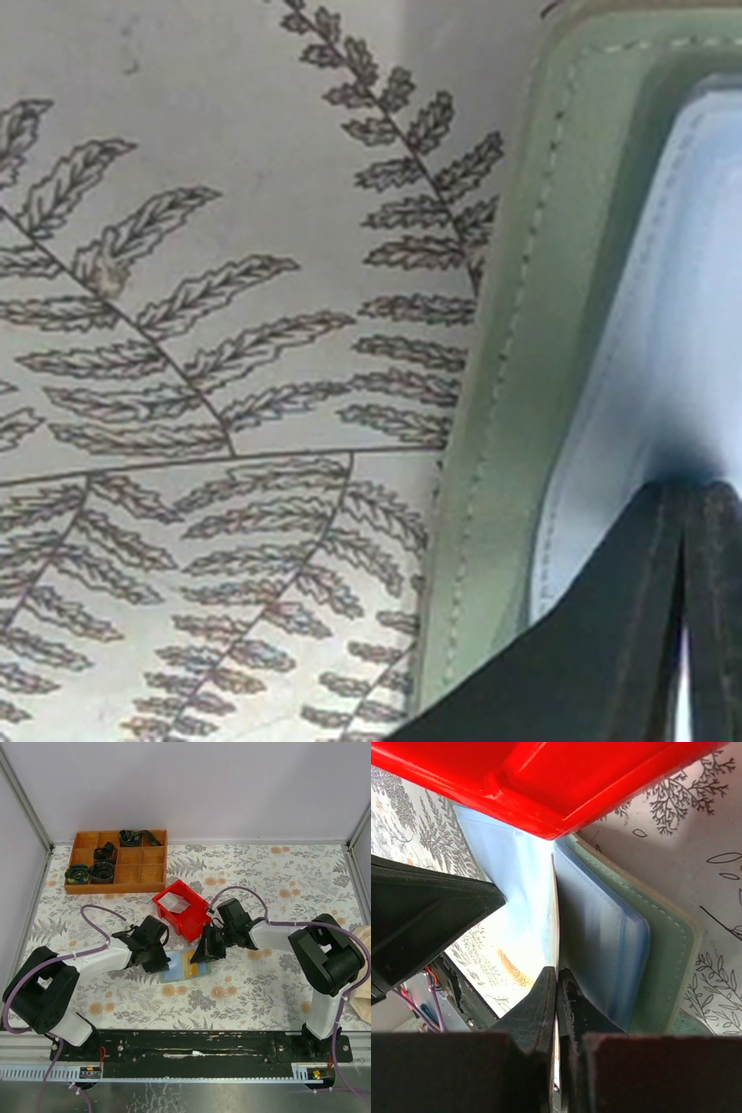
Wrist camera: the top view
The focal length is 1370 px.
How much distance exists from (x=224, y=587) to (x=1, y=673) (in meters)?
0.023

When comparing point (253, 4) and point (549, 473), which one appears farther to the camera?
point (549, 473)

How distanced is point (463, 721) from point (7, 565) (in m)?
0.070

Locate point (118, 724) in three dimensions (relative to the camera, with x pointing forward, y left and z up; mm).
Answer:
(157, 25, -37)

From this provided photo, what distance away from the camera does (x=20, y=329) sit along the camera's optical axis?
12.9 centimetres

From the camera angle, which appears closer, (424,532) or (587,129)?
(587,129)

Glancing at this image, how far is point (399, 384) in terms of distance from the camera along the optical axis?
0.138m

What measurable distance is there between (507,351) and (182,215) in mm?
31

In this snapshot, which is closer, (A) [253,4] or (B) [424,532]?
(A) [253,4]

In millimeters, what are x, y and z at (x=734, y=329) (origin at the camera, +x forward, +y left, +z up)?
(134, -36, 4)

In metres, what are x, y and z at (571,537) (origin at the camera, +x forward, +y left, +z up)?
(0.146, -0.022, -0.018)

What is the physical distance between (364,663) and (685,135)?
0.235 ft

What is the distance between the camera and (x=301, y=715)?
0.528 ft

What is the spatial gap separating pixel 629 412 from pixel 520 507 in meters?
0.015

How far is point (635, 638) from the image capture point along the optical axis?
9.7 centimetres

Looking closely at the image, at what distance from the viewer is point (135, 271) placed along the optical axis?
127 mm

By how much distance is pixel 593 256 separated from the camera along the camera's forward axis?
4.97 inches

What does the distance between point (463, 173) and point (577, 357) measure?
22mm

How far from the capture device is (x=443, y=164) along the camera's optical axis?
125 millimetres

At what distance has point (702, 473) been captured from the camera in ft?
0.473

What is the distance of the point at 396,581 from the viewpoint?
5.98 inches
